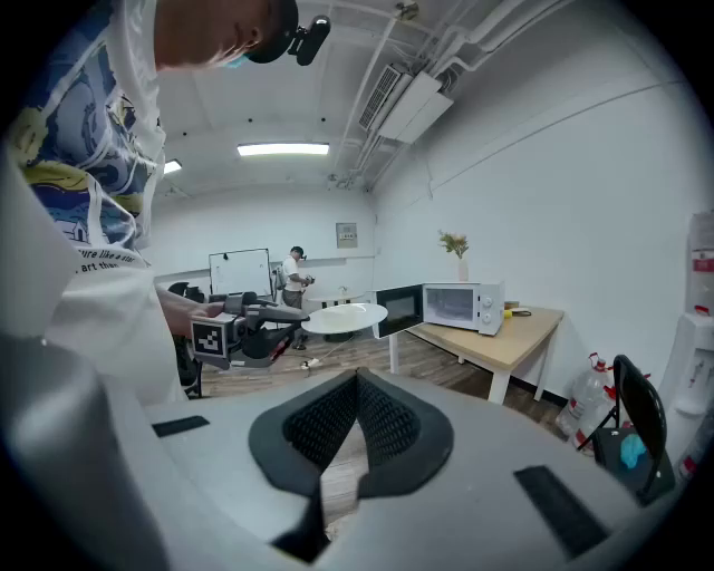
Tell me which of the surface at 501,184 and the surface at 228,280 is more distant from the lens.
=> The surface at 228,280 is deeper.
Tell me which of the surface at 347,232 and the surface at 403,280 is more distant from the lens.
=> The surface at 347,232 is deeper.
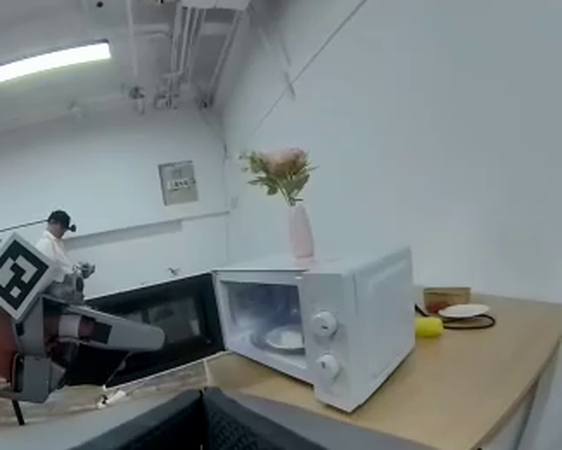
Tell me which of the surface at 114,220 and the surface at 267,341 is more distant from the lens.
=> The surface at 114,220 is deeper.
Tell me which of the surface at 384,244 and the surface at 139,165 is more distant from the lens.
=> The surface at 139,165 is deeper.
